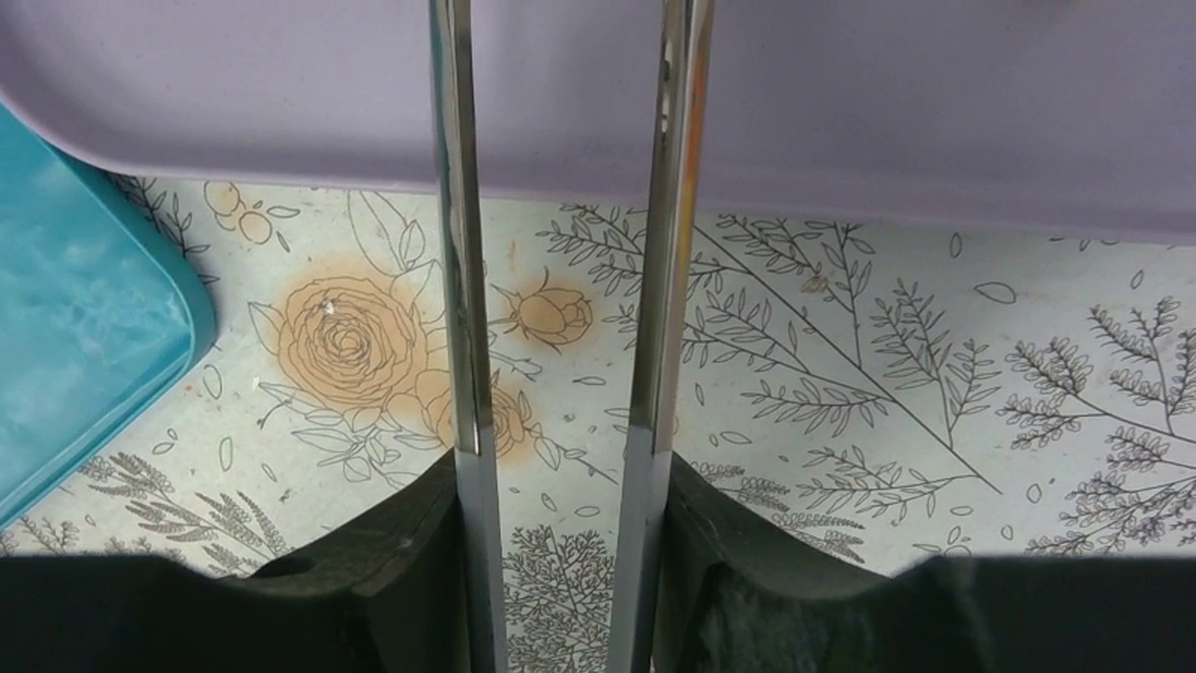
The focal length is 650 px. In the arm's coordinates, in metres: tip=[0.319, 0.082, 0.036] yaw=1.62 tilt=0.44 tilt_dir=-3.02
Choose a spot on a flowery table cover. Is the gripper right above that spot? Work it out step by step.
Flowery table cover: at (937, 385)
Spot straight below the gripper: (568, 382)
Gap right in the picture ≈ 0.101 m
Gap up in the picture ≈ 0.000 m
Picture right, in the arm's axes = (cos(yaw), sin(yaw)) = (cos(1.62), sin(1.62)) = (-0.049, 0.999)
Picture up, in the arm's axes = (-sin(yaw), cos(yaw)) = (-0.999, -0.049)
Move = gap right * picture right + gap up * picture up = 0.101 * (-0.049, 0.999) + 0.000 * (-0.999, -0.049) = (-0.005, 0.101) m
New position = tip + move = (0.319, 0.082) + (-0.005, 0.101) = (0.314, 0.183) m
Length of the move = sqrt((-0.005)^2 + 0.101^2) = 0.101 m
Lined up (within 0.02 m)? 0.101 >= 0.02, so no
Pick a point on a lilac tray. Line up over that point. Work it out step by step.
Lilac tray: at (982, 111)
Spot straight below the gripper: (568, 382)
Gap right in the picture ≈ 0.093 m
Gap up in the picture ≈ 0.071 m
Picture right, in the arm's axes = (cos(yaw), sin(yaw)) = (cos(1.62), sin(1.62)) = (-0.049, 0.999)
Picture up, in the arm's axes = (-sin(yaw), cos(yaw)) = (-0.999, -0.049)
Move = gap right * picture right + gap up * picture up = 0.093 * (-0.049, 0.999) + 0.071 * (-0.999, -0.049) = (-0.075, 0.089) m
New position = tip + move = (0.319, 0.082) + (-0.075, 0.089) = (0.244, 0.171) m
Length of the move = sqrt((-0.075)^2 + 0.089^2) = 0.116 m
Lined up to begin with (within 0.02 m)? 0.116 >= 0.02, so no
